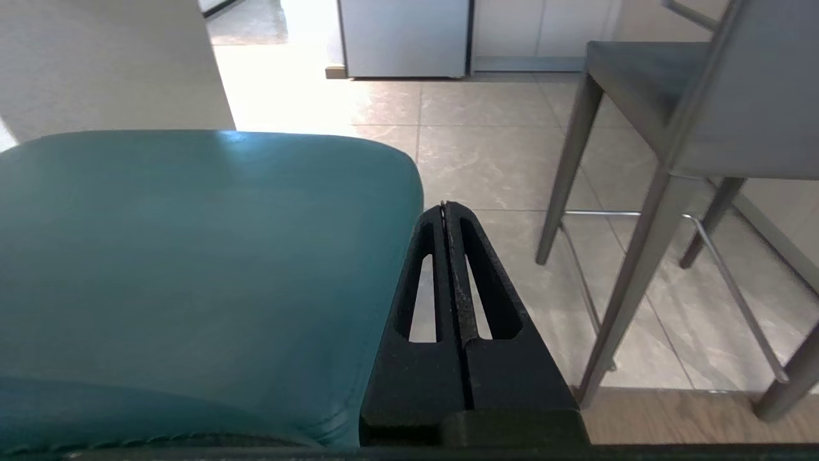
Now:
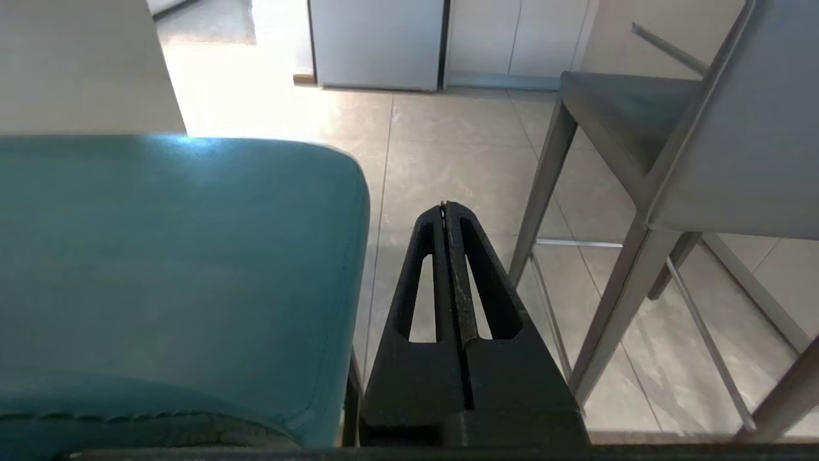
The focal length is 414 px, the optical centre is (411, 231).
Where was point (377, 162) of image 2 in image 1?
[408, 146]
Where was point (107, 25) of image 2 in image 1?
[172, 21]
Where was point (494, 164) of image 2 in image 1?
[523, 144]
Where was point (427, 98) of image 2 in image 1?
[455, 85]
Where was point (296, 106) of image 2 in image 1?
[329, 97]
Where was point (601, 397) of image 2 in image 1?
[632, 358]
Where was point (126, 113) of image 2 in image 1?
[188, 100]
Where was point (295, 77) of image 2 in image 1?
[327, 70]
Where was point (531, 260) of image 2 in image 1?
[561, 230]
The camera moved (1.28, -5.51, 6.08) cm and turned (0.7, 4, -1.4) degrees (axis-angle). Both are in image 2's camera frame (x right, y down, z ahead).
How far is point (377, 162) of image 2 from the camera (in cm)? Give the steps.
Same point in image 1: (408, 146)
Lens distortion: small
With the camera's turn undone = (408, 146) rotated by (-0.7, -4, 1.4) degrees = (381, 151)
Parallax in y = 151 − 162 = -11 px
Pixels from centre = 151 − 231 = -80 px
Depth = (focal length × move down − pixels from centre × move ahead) / parallax = (414 × (-5.51) − (-80) × 6.08) / (-11) = (-2281.14 − (-486.4)) / (-11) = -1794.74 / (-11) = 163.2 cm
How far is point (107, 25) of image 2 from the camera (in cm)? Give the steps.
Same point in image 1: (172, 21)
Lens distortion: small
With the camera's turn undone = (172, 21) rotated by (-0.7, -4, 1.4) degrees = (139, 12)
Parallax in x = 139 − 107 = 32 px
Pixels from centre = 139 − 411 = -272 px
Depth = (focal length × move right − pixels from centre × move ahead) / parallax = (414 × 1.28 − (-272) × 6.08) / 32 = (529.92 − (-1653.76)) / 32 = 2183.68 / 32 = 68.2 cm
